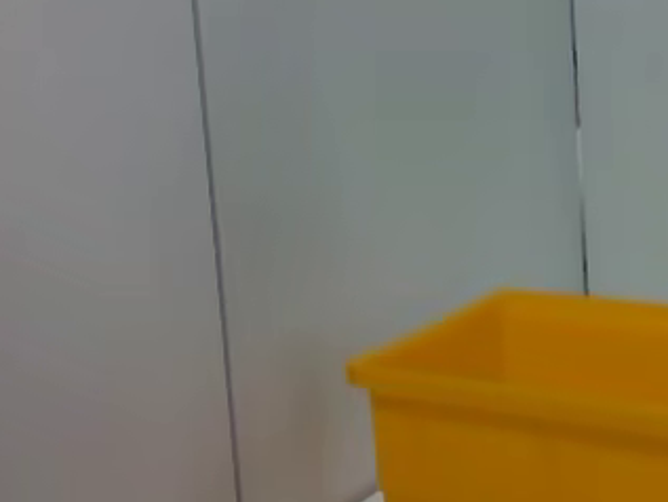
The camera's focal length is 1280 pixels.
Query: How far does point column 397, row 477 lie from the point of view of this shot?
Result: 56.7cm
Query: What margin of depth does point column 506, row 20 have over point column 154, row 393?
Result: 24.2cm
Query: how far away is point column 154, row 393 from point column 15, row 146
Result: 13.9cm
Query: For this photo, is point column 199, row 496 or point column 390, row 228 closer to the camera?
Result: point column 199, row 496
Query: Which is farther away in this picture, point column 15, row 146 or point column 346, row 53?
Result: point column 346, row 53
